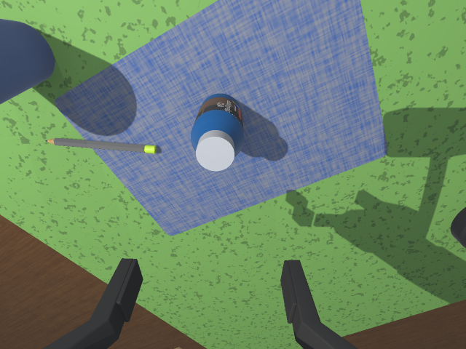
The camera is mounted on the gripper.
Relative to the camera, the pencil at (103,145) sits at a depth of 28.5 centimetres.
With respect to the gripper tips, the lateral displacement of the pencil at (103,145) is 13.6 centimetres to the left.
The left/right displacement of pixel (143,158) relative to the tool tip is 9.9 centimetres to the left.
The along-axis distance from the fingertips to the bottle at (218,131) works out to 10.1 centimetres.
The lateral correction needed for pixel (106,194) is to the left.
